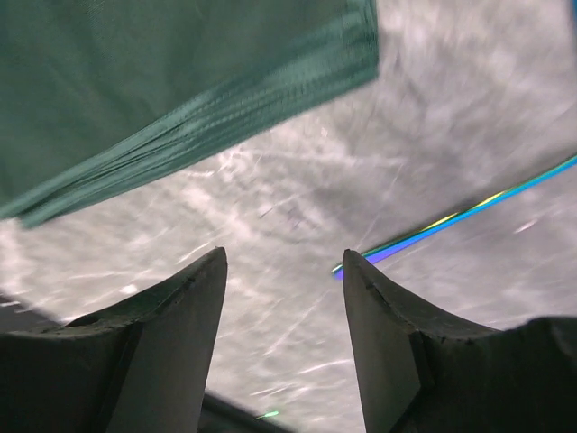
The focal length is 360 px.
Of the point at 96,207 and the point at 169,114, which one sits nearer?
the point at 169,114

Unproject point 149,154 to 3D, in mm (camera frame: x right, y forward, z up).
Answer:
(-82, 198, 33)

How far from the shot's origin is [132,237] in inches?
9.11

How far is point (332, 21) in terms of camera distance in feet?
0.51

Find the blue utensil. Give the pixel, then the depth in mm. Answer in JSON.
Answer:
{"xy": [469, 212], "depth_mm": 200}

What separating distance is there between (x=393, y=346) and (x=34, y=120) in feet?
0.71

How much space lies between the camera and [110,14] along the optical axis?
16.1 cm

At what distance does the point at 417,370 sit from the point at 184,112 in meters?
0.17

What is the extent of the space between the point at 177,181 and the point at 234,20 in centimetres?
9.3

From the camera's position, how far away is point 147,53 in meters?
0.17

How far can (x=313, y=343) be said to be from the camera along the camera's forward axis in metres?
0.27

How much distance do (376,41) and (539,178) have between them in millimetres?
113

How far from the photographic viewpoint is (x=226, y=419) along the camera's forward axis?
0.33m

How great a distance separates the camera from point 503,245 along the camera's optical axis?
0.690 ft

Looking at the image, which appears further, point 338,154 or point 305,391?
point 305,391

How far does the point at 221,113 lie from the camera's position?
0.18 metres

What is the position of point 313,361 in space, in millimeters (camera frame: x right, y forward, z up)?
(14, 282, -117)

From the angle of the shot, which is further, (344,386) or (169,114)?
(344,386)
